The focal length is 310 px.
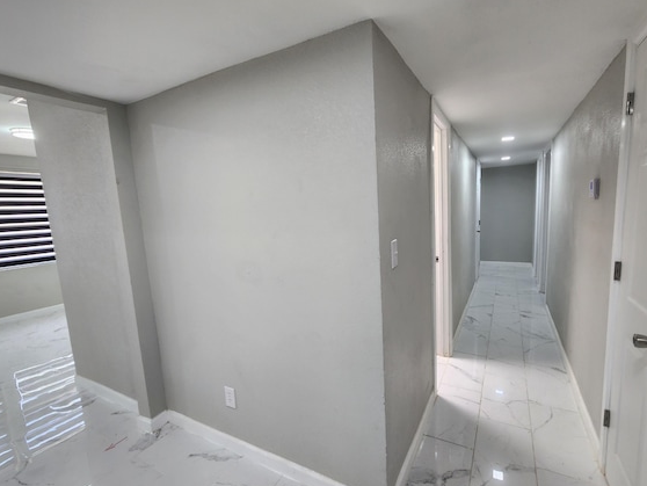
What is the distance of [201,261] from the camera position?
188 centimetres

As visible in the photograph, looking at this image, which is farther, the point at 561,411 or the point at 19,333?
the point at 19,333

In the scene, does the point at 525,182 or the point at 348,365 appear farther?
the point at 525,182

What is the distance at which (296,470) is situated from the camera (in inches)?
66.3

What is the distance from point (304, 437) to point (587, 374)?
184 cm

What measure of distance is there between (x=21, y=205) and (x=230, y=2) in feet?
18.7

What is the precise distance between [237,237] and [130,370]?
1.56m

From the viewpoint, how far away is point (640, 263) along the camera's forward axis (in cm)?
121

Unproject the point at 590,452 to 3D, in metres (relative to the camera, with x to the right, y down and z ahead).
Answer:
(1.53, 1.20, 1.68)

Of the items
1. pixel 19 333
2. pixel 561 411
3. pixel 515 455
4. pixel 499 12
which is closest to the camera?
pixel 499 12

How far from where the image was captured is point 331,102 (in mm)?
1320

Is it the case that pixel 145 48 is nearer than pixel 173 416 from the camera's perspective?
Yes

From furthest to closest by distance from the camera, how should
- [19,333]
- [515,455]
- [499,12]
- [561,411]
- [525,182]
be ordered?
1. [525,182]
2. [19,333]
3. [561,411]
4. [515,455]
5. [499,12]

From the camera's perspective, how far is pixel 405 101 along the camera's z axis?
161cm

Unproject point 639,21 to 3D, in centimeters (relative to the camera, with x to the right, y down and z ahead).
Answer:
(129, -90, 121)

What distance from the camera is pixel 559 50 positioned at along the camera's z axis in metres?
1.47

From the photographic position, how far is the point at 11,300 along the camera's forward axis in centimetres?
477

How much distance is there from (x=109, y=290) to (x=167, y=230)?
0.85m

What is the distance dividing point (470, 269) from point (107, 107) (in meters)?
4.47

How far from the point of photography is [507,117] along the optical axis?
267 cm

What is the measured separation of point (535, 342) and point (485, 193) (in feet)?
14.4

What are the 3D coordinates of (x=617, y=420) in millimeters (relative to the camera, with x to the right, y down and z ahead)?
(1426, 859, 1419)

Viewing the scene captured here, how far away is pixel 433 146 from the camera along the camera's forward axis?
2200 mm
